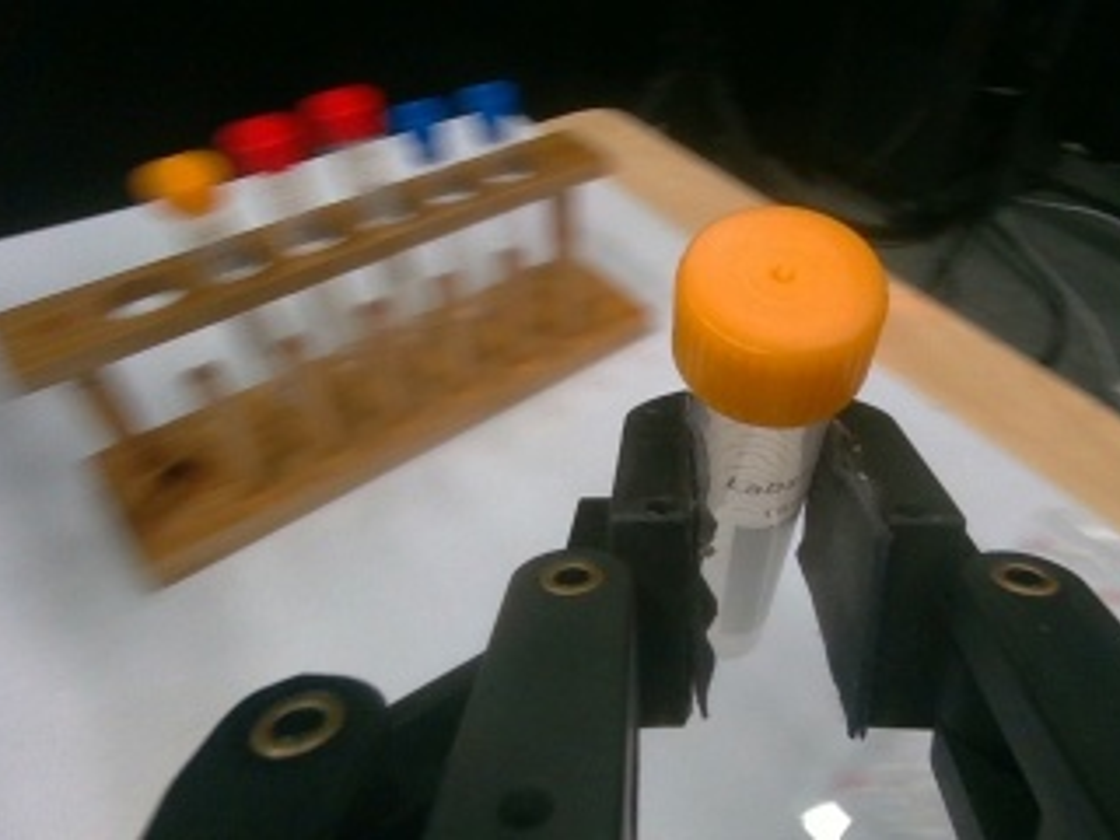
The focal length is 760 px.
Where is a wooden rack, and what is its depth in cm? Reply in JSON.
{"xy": [211, 477], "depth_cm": 29.4}
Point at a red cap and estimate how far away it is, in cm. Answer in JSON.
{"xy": [264, 141], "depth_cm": 24.9}
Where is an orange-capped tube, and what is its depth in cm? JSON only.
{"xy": [778, 288], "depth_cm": 6.4}
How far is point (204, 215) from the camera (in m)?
0.246
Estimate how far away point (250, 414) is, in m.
0.318
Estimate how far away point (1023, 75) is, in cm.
146.5
